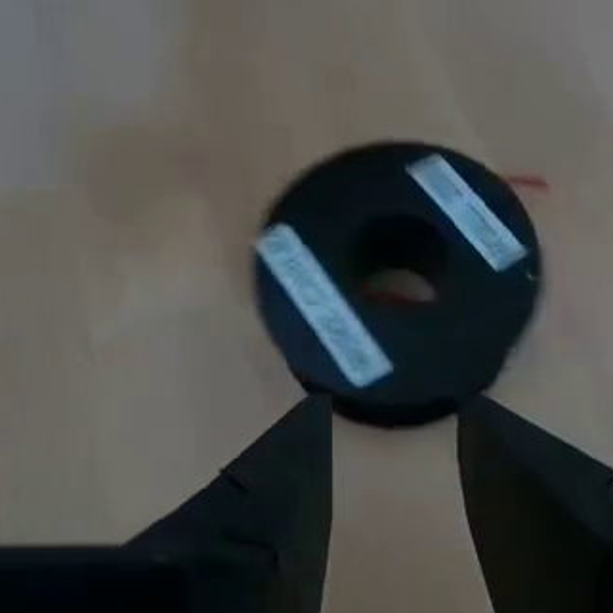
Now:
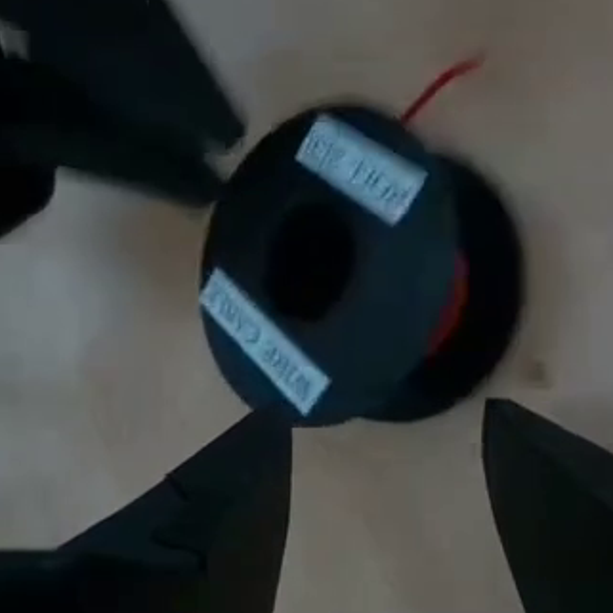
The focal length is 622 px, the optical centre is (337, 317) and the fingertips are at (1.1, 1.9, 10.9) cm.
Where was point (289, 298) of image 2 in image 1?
[361, 282]
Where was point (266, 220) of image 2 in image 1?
[361, 209]
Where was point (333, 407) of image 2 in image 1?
[389, 390]
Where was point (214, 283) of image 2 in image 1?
[283, 237]
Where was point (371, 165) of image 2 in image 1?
[484, 217]
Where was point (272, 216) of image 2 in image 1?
[370, 208]
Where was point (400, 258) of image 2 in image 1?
[490, 299]
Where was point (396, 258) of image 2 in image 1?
[486, 297]
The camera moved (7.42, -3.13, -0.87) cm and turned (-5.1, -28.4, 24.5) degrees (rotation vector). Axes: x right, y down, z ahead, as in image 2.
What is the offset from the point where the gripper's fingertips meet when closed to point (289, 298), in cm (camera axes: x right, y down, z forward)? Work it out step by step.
Match in image 1: (361, 282)
Lens distortion: small
With the camera's turn undone = (361, 282) rotated by (5.1, 28.4, -24.5) degrees = (662, 136)
Disparity in x = 662 − 289 = 373 px
Pixels from centre = 662 − 337 = 325 px
Depth = (focal length × move right − pixels from centre × move ahead) / disparity = (622 × 7.42 − 325 × (-0.87)) / 373 = (4615.24 − (-282.75)) / 373 = 4897.99 / 373 = 13.1 cm
Right of the camera = (x − centre x) × depth / focal length = (289 − 337) × 13.1 / 622 = -1.0 cm
Down from the camera = (y − centre y) × depth / focal length = (298 − 317) × 13.1 / 622 = -0.4 cm
From the fingertips = (right, down, depth) − fingertips = (-1.0, -0.4, 13.1) − (1.1, 1.9, 10.9) = (-2.1, -2.3, 2.2) cm
Would closing now pinch that exact spot? no
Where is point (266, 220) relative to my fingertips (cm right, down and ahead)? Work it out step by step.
Match in image 1: (361, 209)
Lens distortion: small
With the camera's turn undone = (361, 209) rotated by (5.1, 28.4, -24.5) degrees = (625, 60)
Disparity in x = 625 − 266 = 359 px
Pixels from centre = 625 − 337 = 288 px
Depth = (focal length × move right − pixels from centre × move ahead) / disparity = (622 × 7.42 − 288 × (-0.87)) / 359 = (4615.24 − (-250.56)) / 359 = 4865.8 / 359 = 13.6 cm
Right of the camera = (x − centre x) × depth / focal length = (266 − 337) × 13.6 / 622 = -1.6 cm
Down from the camera = (y − centre y) × depth / focal length = (220 − 317) × 13.6 / 622 = -2.1 cm
From the fingertips = (right, down, depth) − fingertips = (-1.6, -2.1, 13.6) − (1.1, 1.9, 10.9) = (-2.7, -4.0, 2.7) cm
Would closing now pinch that exact spot? no
